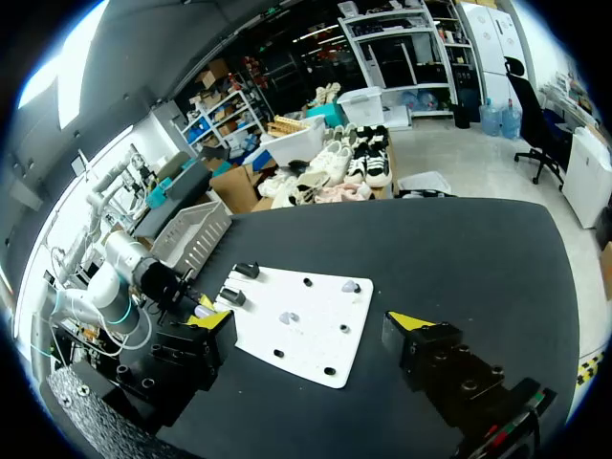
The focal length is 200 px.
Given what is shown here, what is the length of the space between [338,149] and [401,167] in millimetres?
1026

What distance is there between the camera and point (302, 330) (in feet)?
0.881

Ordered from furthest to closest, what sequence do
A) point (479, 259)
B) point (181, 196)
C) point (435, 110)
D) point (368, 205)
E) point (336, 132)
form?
point (435, 110) → point (181, 196) → point (336, 132) → point (368, 205) → point (479, 259)

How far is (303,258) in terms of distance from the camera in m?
0.370

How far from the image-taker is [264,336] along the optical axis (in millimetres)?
285

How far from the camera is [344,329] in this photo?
242mm

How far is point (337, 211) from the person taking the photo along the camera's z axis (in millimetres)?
420

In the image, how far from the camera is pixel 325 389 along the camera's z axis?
0.204 m

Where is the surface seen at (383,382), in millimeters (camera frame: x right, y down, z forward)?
(87, 168, 184)

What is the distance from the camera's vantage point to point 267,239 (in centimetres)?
45.5

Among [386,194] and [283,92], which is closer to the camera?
[386,194]

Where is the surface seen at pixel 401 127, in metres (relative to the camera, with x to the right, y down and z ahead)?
(0.588, -0.731, 1.066)

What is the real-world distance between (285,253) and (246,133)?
3.743 meters

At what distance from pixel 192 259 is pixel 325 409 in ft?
1.539

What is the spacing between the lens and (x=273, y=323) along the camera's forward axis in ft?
0.963

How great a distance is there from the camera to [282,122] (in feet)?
4.028

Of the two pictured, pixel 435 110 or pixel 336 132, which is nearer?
pixel 336 132

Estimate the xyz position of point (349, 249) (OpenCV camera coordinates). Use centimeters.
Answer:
(6.7, 1.5, 34.1)

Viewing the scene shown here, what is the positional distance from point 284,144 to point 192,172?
0.744 metres

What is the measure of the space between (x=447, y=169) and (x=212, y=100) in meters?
3.937

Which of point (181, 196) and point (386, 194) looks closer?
point (386, 194)

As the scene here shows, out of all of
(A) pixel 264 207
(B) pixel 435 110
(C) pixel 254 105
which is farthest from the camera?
(C) pixel 254 105

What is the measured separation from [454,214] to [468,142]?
87.77 inches
